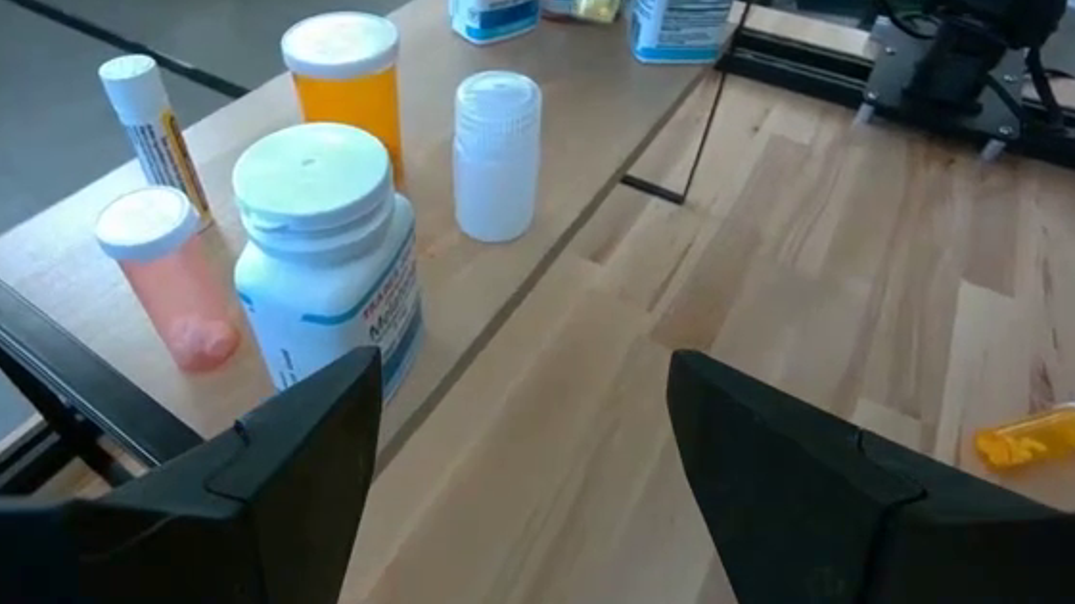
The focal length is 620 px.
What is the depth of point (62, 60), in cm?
235.2
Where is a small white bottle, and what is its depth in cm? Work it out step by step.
Pixel: (497, 152)
Edges: (497, 71), (497, 242)
Span in pixels = 242 - 71 = 171 px
Actual span ≈ 6.7 cm
Depth = focal length * actual span / span in pixels = 620 * 6.7 / 171 = 24.3 cm
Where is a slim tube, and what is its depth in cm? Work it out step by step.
Pixel: (148, 121)
Edges: (135, 151), (181, 133)
Span in pixels = sqrt((181 - 135)^2 + (151 - 133)^2) = 49 px
Actual span ≈ 1.7 cm
Depth = focal length * actual span / span in pixels = 620 * 1.7 / 49 = 21.5 cm
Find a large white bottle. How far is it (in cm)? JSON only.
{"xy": [326, 254], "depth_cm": 15.1}
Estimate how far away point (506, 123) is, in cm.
22.0
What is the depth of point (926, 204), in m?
0.50
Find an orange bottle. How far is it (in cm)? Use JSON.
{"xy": [345, 96], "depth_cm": 24.3}
